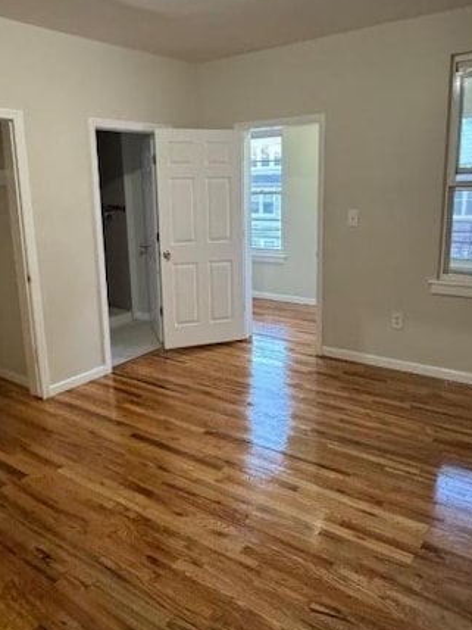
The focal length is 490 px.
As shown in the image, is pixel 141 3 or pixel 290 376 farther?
pixel 290 376

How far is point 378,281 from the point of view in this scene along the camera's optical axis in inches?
158

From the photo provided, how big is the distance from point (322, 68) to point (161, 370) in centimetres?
287

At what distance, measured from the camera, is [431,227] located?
3.71 meters

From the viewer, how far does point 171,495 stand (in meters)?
2.55

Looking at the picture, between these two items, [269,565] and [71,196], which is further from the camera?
[71,196]

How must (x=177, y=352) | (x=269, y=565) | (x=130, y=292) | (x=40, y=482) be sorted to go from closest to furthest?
(x=269, y=565)
(x=40, y=482)
(x=177, y=352)
(x=130, y=292)

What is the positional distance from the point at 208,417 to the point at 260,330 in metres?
2.06

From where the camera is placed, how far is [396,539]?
2212 millimetres

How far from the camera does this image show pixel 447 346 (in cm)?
383

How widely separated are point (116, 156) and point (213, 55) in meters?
1.76

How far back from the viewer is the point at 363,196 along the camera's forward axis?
12.9ft

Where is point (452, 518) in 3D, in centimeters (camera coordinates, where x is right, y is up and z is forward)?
(101, -94, 233)

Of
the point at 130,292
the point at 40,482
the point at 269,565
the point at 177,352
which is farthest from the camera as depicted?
the point at 130,292

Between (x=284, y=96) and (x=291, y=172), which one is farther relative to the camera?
(x=291, y=172)

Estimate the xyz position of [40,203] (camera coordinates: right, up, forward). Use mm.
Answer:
(-1438, 827, 3520)

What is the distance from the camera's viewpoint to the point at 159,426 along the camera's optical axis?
328 centimetres

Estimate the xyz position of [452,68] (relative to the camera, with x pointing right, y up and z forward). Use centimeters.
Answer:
(154, 176, 338)

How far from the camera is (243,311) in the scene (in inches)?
194

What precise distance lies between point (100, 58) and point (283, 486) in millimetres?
3378

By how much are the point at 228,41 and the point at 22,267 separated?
2423 mm

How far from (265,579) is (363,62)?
3.56 metres

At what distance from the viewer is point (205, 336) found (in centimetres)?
484
